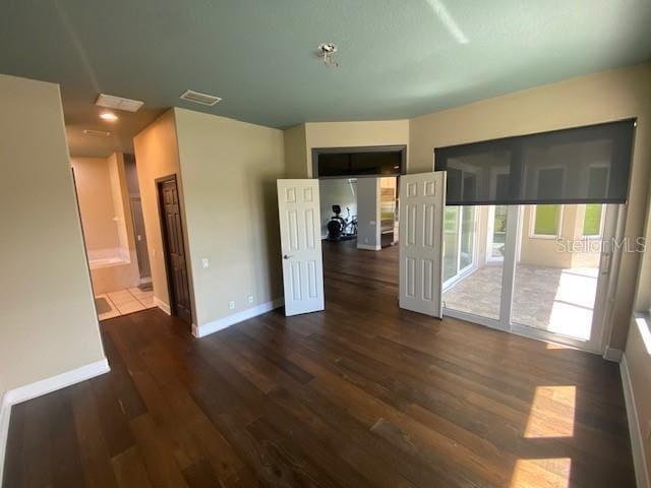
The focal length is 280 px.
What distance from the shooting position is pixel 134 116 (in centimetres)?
339

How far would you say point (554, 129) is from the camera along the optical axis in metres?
2.81

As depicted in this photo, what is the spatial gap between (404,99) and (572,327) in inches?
129

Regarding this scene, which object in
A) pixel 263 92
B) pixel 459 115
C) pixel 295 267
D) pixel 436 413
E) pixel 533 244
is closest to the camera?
pixel 436 413

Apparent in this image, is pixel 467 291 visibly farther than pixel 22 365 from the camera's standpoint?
Yes

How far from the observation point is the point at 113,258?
6.10 metres

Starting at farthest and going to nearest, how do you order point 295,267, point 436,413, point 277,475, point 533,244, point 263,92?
point 533,244, point 295,267, point 263,92, point 436,413, point 277,475

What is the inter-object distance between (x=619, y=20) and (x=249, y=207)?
3.85 m

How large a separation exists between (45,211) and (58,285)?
683mm

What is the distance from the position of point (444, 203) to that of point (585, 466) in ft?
8.73

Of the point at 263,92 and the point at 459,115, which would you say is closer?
the point at 263,92

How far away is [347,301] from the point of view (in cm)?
472

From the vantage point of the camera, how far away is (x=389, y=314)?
4.09 metres

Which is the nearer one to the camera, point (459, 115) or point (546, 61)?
point (546, 61)

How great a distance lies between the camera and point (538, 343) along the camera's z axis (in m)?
3.14

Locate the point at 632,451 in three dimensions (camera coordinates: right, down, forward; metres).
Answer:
(1.98, 1.34, 1.78)

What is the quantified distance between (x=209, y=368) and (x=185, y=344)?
0.73 meters

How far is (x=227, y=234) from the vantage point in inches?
149

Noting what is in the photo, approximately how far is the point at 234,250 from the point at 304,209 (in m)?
1.15

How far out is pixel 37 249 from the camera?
2469 millimetres

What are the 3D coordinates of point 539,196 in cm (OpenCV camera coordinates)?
(231, -51, 297)

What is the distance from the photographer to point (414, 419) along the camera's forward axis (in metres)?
2.12

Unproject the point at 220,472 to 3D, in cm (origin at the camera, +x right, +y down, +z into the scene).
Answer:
(-67, 145, 175)
